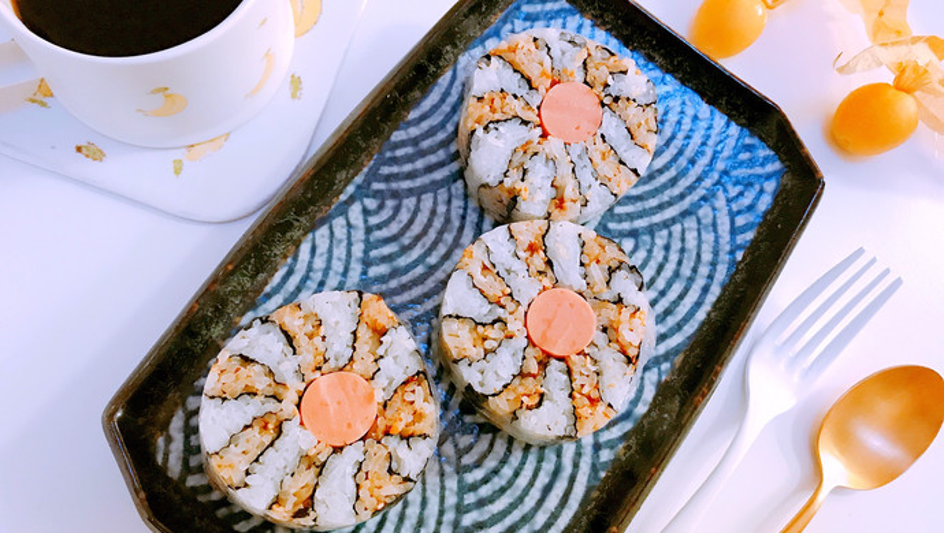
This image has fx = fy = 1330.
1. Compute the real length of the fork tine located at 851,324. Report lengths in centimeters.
about 3.5 cm
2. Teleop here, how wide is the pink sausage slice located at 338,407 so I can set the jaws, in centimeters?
about 1.8 cm
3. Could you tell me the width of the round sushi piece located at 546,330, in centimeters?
about 5.5 cm
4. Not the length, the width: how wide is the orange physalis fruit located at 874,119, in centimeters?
about 1.9 cm
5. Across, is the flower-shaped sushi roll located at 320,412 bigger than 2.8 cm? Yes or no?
yes
